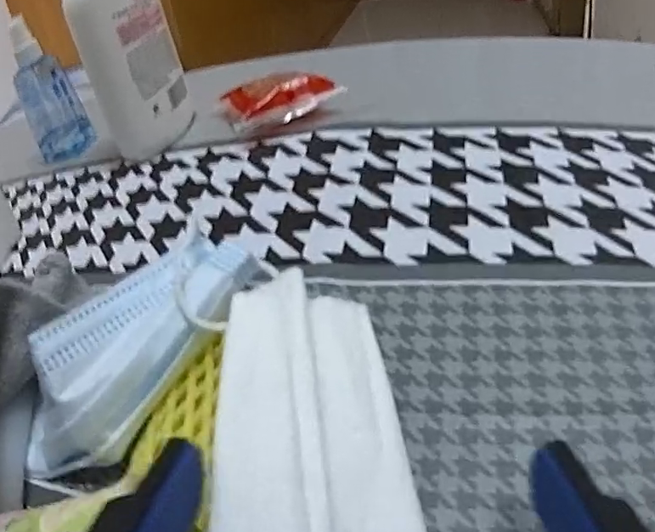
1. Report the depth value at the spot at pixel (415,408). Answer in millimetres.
160 mm.
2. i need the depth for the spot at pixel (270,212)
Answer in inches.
10.2 in.
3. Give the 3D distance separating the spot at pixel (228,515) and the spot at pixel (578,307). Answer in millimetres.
141 mm.
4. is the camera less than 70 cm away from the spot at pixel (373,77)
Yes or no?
Yes.
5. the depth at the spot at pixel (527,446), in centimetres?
14.1 cm.
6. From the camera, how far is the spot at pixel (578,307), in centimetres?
17.6 cm.
